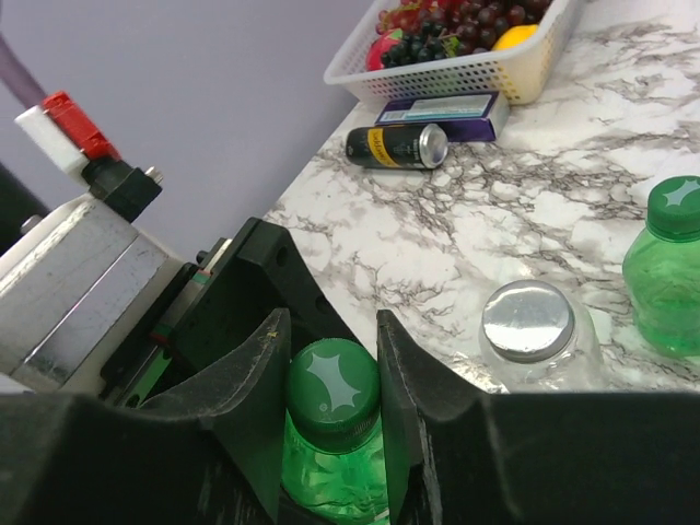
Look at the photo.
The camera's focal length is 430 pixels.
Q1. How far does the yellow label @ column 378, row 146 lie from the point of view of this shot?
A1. 23.0 in

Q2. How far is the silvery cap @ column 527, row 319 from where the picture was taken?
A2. 10.3 in

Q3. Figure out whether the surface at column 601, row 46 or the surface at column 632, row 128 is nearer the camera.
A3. the surface at column 632, row 128

